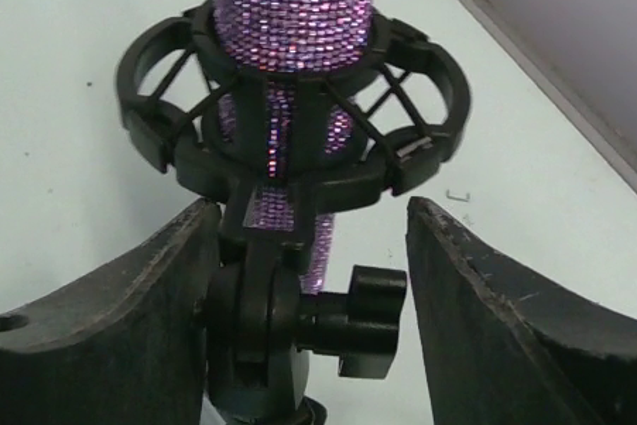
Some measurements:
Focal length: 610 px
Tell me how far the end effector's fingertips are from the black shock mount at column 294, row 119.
23 mm
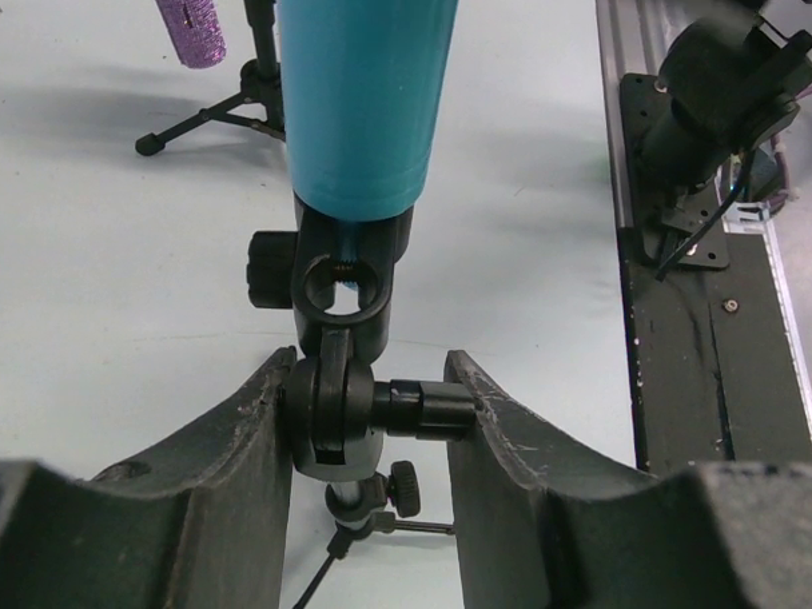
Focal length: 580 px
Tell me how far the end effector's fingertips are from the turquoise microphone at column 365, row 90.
73 mm
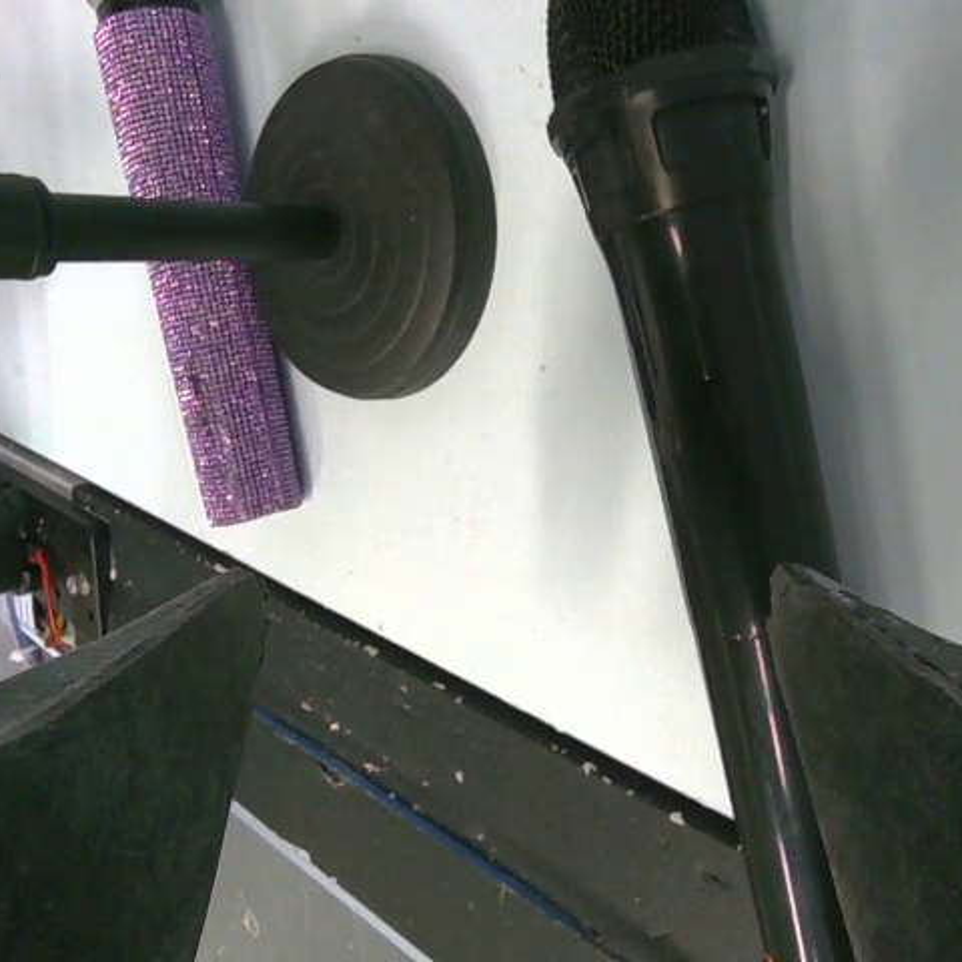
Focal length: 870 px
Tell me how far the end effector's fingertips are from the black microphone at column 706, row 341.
68 mm
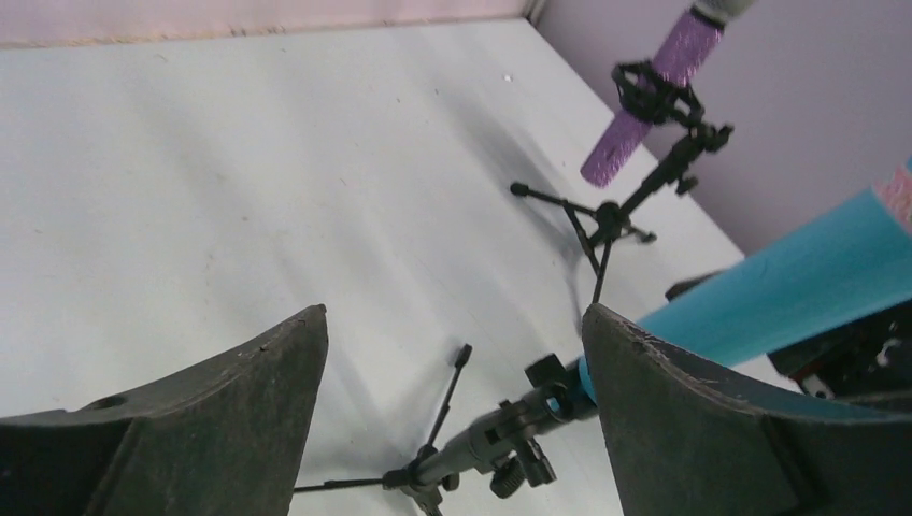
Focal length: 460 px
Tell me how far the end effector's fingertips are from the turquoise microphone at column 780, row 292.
114 mm
